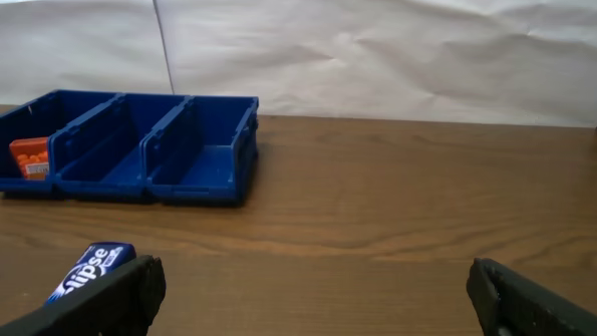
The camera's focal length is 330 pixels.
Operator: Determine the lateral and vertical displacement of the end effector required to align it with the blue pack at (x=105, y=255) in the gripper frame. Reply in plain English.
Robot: The alignment correction needed for the blue pack at (x=105, y=255) in the gripper's frame is 19 centimetres left and 13 centimetres down.
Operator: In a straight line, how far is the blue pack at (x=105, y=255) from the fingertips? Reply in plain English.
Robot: Measured from the fingertips, the blue pack at (x=105, y=255) is 26 centimetres away.
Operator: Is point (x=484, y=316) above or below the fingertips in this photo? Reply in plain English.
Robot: Point (x=484, y=316) appears below the fingertips in the photo.
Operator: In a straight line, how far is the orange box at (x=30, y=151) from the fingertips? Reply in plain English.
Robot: Measured from the fingertips, the orange box is 43 centimetres away.
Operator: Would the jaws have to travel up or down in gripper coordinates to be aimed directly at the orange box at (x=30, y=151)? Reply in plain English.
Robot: To aim directly at the orange box at (x=30, y=151), the end effector must shift, in its own frame, down.
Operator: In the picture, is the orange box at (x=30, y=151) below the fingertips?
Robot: No.
